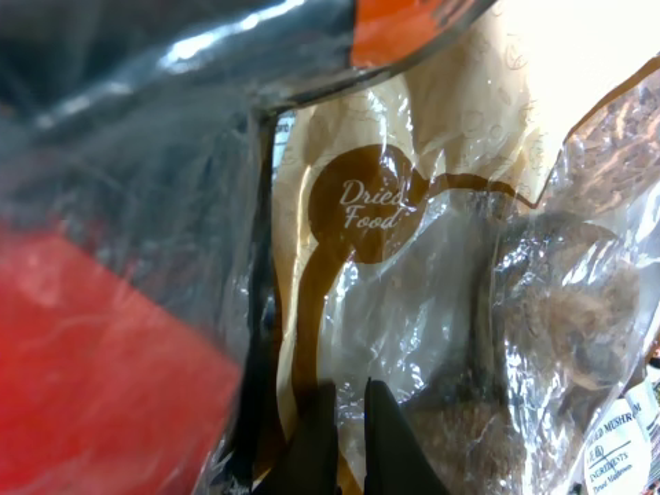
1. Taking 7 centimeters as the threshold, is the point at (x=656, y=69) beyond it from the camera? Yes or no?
yes
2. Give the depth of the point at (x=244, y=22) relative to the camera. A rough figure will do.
about 7 centimeters
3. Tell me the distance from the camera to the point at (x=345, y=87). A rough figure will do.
about 8 centimeters
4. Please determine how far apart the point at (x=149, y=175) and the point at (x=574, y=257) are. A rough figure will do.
about 9 centimeters
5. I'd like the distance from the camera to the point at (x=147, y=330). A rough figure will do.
about 7 centimeters
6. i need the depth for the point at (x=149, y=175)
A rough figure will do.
about 7 centimeters
